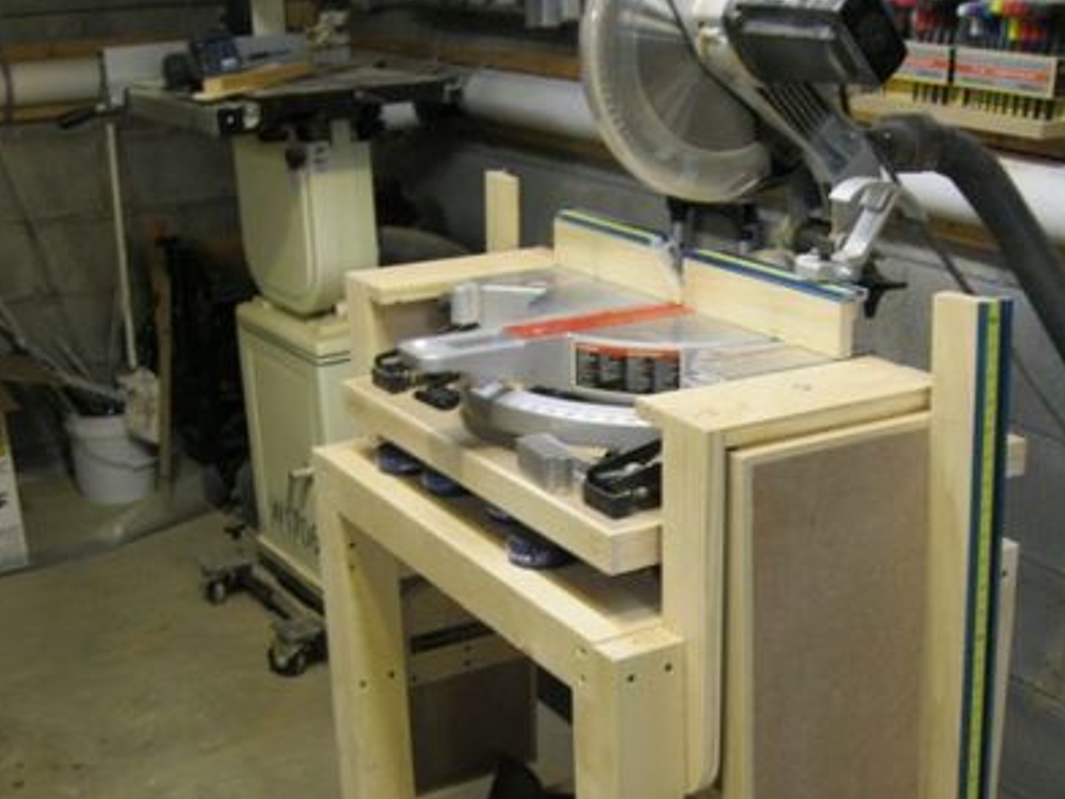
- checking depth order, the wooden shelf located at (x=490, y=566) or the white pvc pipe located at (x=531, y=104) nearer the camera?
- The wooden shelf.
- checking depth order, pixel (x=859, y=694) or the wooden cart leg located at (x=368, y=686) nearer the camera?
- Pixel (x=859, y=694).
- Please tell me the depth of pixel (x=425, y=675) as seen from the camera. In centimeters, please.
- About 357 cm.
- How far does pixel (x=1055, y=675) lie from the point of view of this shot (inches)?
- About 152 in.
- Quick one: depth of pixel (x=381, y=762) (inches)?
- About 136 in.
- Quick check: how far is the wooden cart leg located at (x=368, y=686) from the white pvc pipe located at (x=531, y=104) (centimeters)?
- About 172 cm.
